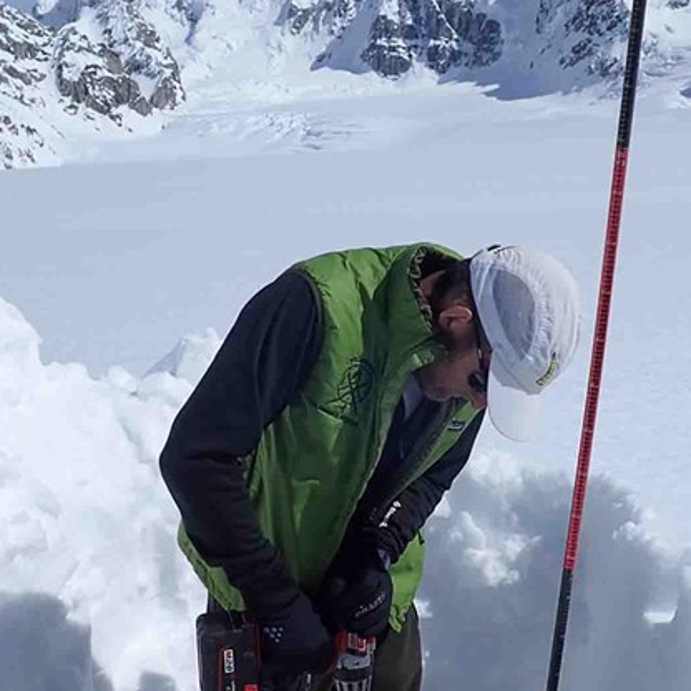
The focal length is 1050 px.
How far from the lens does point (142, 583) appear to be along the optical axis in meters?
3.86

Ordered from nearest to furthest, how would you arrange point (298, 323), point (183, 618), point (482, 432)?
point (298, 323), point (183, 618), point (482, 432)

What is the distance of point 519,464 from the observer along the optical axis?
14.9ft

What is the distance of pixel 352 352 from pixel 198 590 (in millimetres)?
2080

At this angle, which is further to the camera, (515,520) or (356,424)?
(515,520)

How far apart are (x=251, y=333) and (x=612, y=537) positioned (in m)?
2.37

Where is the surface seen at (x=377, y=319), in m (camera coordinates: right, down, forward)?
(0.07, -0.06, 2.29)

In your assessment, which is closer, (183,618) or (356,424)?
(356,424)

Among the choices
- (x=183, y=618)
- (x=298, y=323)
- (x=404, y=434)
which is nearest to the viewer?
(x=298, y=323)

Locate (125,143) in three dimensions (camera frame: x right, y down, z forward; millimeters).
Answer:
(-16683, -15295, 79608)

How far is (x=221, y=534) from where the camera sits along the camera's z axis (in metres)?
2.27

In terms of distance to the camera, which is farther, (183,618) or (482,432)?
(482,432)

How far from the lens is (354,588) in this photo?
2606 mm

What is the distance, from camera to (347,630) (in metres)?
2.66

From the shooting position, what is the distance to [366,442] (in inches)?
94.4

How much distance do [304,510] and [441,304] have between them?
2.01ft

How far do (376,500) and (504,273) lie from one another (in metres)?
0.84

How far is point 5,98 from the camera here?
77.3 meters

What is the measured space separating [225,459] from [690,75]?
83.7 m

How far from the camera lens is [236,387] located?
86.2 inches

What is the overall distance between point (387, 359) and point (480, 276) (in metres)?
0.28

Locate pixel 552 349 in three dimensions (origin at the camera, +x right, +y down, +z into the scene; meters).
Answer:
(0.43, 0.01, 2.17)

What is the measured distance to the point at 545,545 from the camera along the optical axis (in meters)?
4.19
